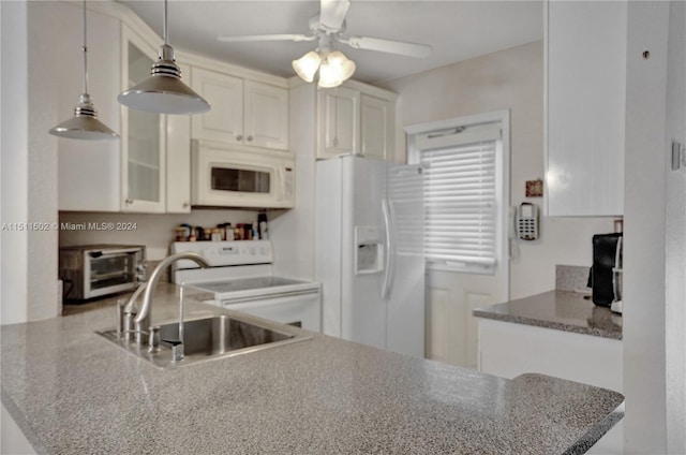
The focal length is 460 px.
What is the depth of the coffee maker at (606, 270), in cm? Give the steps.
Opposite edges: (606, 233), (603, 307)
Real size ≈ 33.9 cm
Size in pixels = √((606 - 603)² + (307 - 233)²) = 74 px
Depth = focal length · real size / size in pixels = 460 · 33.9 / 74 = 210.7 cm
